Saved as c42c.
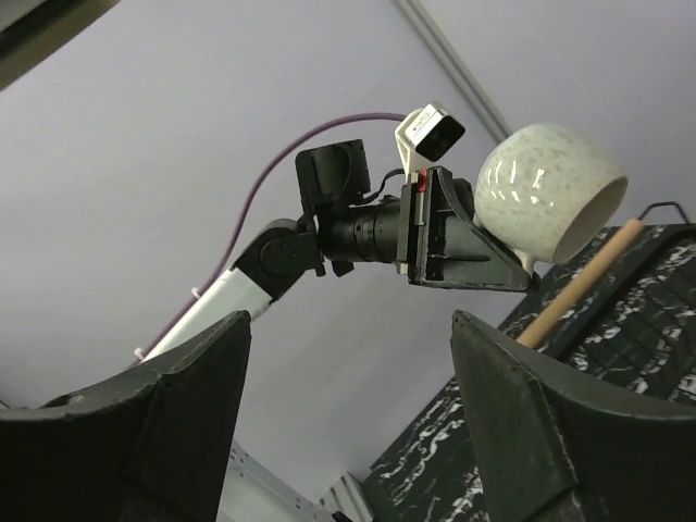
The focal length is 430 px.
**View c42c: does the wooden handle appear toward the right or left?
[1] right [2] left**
1

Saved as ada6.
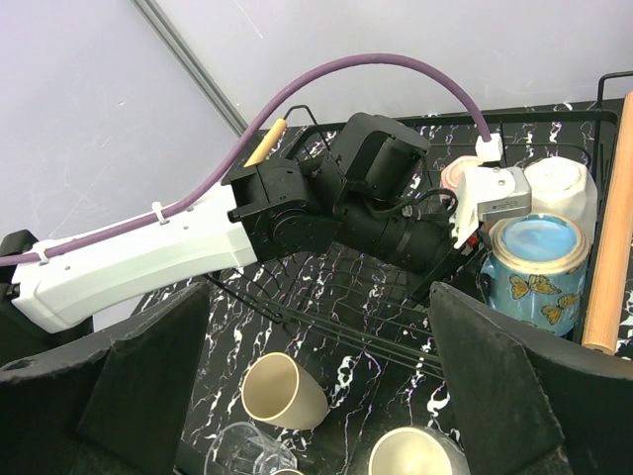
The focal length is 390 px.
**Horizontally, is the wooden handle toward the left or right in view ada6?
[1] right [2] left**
1

